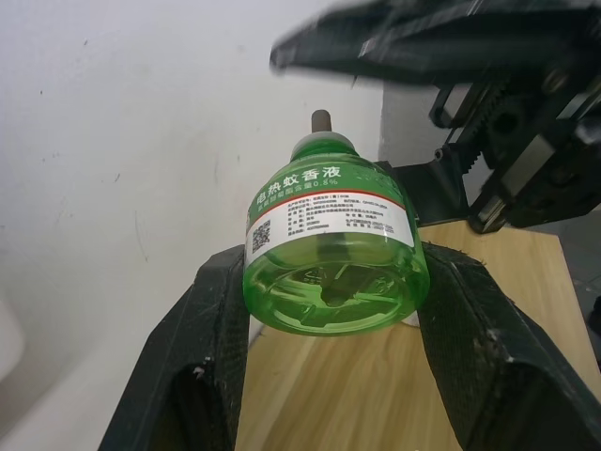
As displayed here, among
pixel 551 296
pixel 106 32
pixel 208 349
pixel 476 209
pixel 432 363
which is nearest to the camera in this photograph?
pixel 208 349

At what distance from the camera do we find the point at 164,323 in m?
0.07

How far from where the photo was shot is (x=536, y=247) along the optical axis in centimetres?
46.9

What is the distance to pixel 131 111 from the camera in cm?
17.5

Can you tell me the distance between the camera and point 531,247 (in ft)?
1.54

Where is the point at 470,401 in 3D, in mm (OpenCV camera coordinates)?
(30, 32, 65)

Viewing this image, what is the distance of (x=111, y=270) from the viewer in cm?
17.7

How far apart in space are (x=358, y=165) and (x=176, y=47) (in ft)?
0.53

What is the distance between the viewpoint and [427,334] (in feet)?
0.28

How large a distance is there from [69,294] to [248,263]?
0.408ft

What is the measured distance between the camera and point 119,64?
0.540 ft

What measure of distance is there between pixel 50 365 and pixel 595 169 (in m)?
0.21

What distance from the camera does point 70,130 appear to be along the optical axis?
0.488 feet

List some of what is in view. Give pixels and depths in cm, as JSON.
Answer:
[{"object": "bottle", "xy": [329, 248], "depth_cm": 6.7}]

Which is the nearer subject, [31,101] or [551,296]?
[31,101]

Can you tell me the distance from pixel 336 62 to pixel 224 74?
18.4cm

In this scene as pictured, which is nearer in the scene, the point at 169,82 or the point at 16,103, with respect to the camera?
the point at 16,103

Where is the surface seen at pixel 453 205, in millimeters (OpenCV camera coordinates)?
(54, -7, 130)
